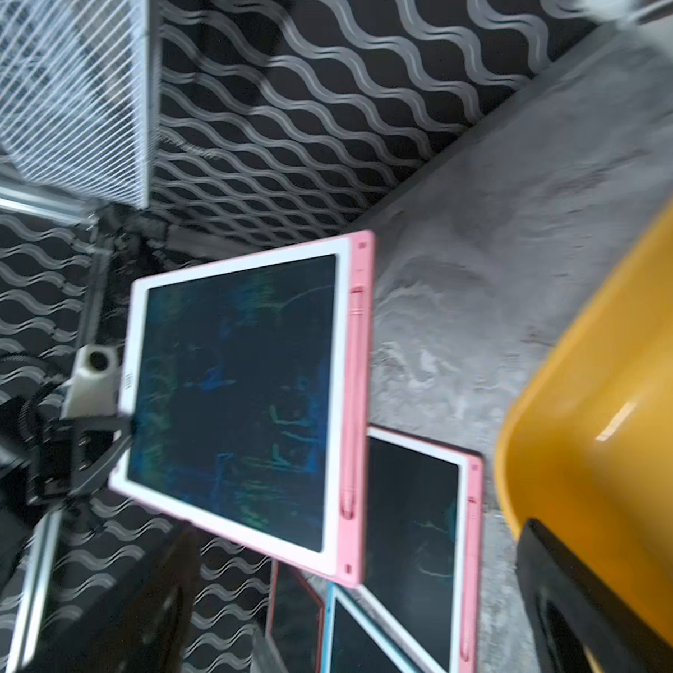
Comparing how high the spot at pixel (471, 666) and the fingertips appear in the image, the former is lower.
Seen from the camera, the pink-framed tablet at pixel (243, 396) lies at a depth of 11.2 inches.
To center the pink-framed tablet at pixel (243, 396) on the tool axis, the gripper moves 3.6 inches to the left and 3.1 inches down.
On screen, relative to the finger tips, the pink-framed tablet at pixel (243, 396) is higher.
